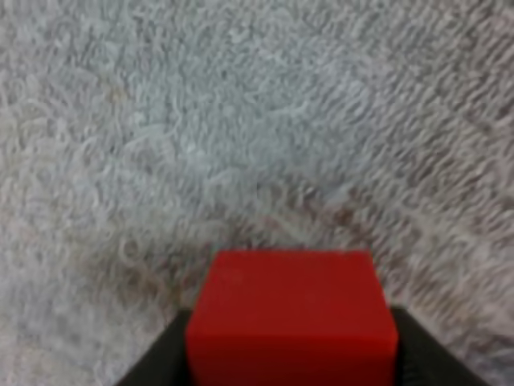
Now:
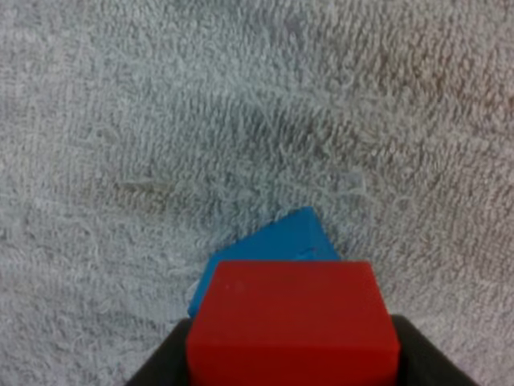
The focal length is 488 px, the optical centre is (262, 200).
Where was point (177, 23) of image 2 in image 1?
out of view
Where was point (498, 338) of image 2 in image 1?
out of view
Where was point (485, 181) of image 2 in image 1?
out of view
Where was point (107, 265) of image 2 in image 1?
[414, 283]
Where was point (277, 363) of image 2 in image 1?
moved
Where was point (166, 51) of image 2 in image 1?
out of view
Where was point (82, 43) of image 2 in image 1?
out of view
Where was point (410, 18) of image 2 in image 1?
out of view
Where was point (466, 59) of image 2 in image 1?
out of view
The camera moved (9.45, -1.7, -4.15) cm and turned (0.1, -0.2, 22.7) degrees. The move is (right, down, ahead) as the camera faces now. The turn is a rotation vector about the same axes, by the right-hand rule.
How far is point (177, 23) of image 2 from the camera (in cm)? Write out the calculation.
In image 1: out of view, so can't triangulate
Depth by eye ≈ 13.8 cm
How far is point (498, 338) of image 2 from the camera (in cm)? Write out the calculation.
In image 1: out of view, so can't triangulate
Depth by eye ≈ 17.5 cm
